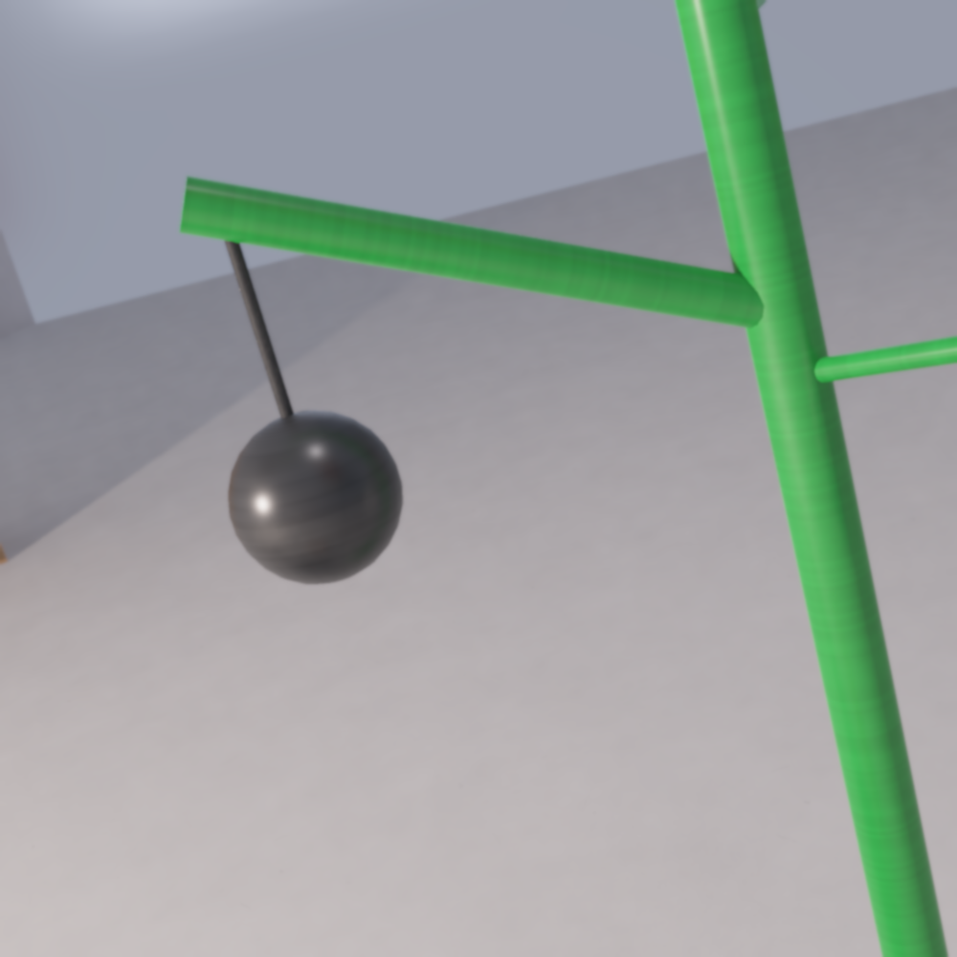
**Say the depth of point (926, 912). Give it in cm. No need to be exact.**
39

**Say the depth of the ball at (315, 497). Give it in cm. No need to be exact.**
31

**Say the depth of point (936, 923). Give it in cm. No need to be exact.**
39

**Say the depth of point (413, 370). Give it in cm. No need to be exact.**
217

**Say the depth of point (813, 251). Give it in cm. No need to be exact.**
222

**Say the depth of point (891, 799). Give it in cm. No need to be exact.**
38

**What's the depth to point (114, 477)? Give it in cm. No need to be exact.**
201

